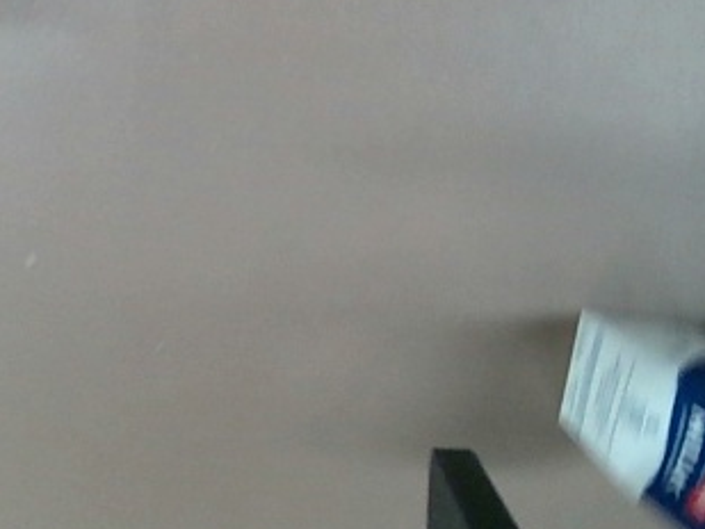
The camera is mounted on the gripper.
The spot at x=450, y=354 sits 23.3 inches from the camera.
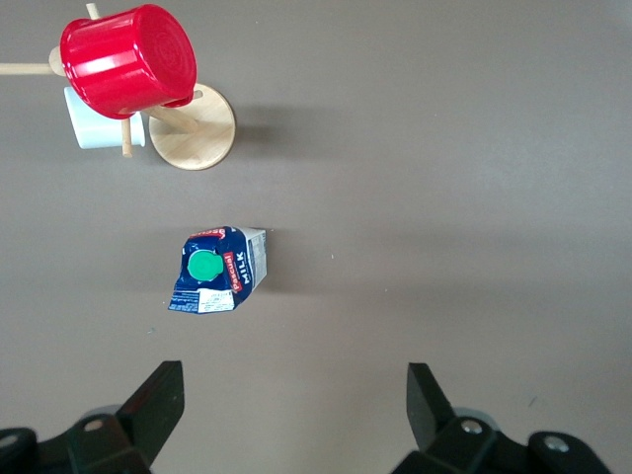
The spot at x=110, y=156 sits 22.6 inches from the camera.
